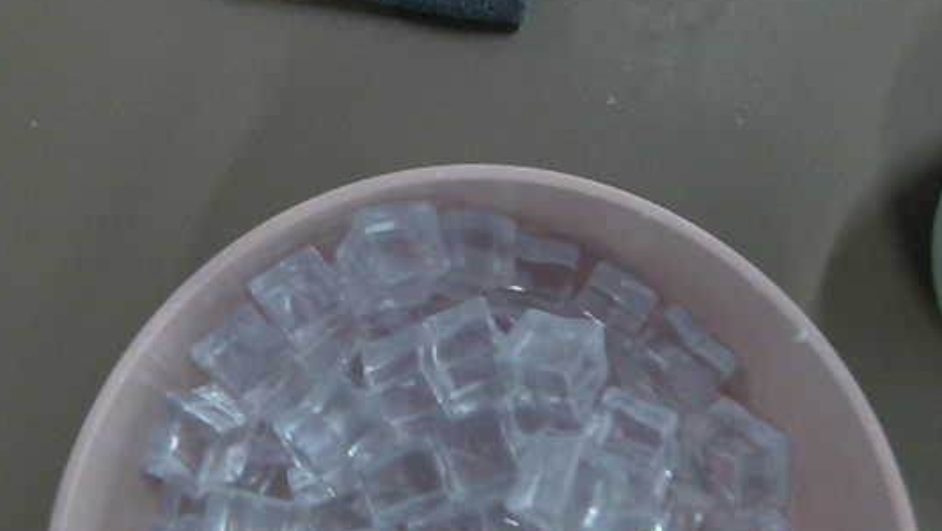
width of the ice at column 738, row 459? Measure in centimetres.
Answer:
2.9 centimeters
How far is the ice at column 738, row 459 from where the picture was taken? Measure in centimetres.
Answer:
22.7 centimeters
